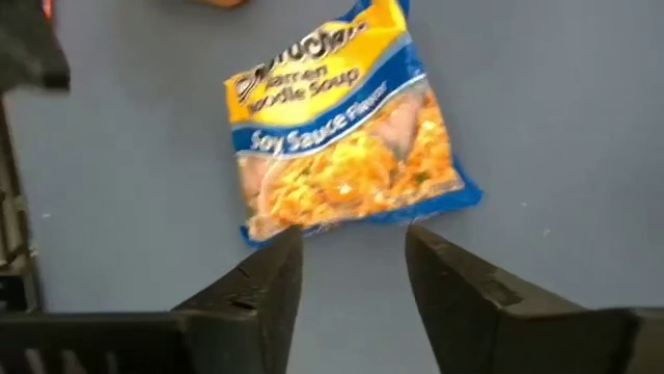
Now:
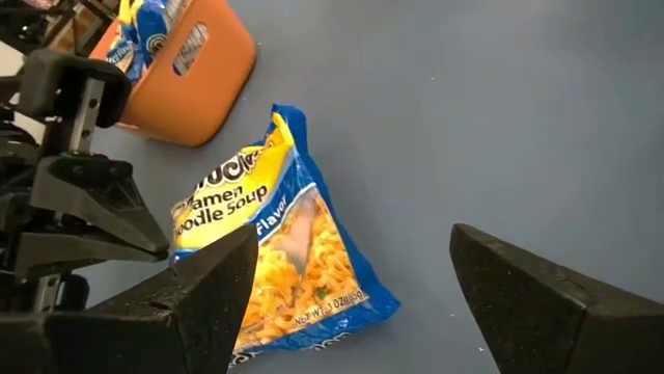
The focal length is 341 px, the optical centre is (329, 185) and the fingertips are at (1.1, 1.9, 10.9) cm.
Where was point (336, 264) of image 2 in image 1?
[438, 154]
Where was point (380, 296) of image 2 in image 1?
[471, 184]
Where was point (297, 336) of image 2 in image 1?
[393, 212]
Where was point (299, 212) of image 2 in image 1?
[401, 102]
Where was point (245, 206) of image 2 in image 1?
[333, 88]
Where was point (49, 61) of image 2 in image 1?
out of view
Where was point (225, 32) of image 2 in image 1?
out of view
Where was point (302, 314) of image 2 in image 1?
[399, 195]
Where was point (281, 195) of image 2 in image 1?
[380, 82]
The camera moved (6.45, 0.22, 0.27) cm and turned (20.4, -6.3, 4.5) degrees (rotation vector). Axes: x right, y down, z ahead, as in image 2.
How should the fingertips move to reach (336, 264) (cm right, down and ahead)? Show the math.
Same point in image 1: (438, 154)
Lens distortion: small
With the camera's turn undone = (438, 154) rotated by (-20.4, 6.3, -4.5) degrees = (487, 268)
Disparity in x = 487 - 336 = 151 px
Pixels from centre = 487 - 329 = 158 px
Depth = (focal length * move right - pixels from centre * move ahead) / disparity = (341 * 6.45 - 158 * 0.27) / 151 = (2199.45 - 42.66) / 151 = 2156.79 / 151 = 14.3 cm
Right of the camera = (x - centre x) * depth / focal length = (336 - 329) * 14.3 / 341 = 0.3 cm
Down from the camera = (y - centre y) * depth / focal length = (264 - 185) * 14.3 / 341 = 3.3 cm
Offset = (right, down, depth) - fingertips = (0.3, 3.3, 14.3) - (1.1, 1.9, 10.9) = (-0.8, 1.4, 3.4) cm
Between the fingers? no
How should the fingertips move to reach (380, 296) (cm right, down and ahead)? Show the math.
Same point in image 1: (471, 184)
Lens distortion: small
With the camera's turn undone = (471, 184) rotated by (-20.4, 6.3, -4.5) degrees = (533, 300)
Disparity in x = 533 - 380 = 153 px
Pixels from centre = 533 - 329 = 204 px
Depth = (focal length * move right - pixels from centre * move ahead) / disparity = (341 * 6.45 - 204 * 0.27) / 153 = (2199.45 - 55.08) / 153 = 2144.37 / 153 = 14.0 cm
Right of the camera = (x - centre x) * depth / focal length = (380 - 329) * 14.0 / 341 = 2.1 cm
Down from the camera = (y - centre y) * depth / focal length = (296 - 185) * 14.0 / 341 = 4.6 cm
Offset = (right, down, depth) - fingertips = (2.1, 4.6, 14.0) - (1.1, 1.9, 10.9) = (1.0, 2.7, 3.1) cm
Between the fingers? no
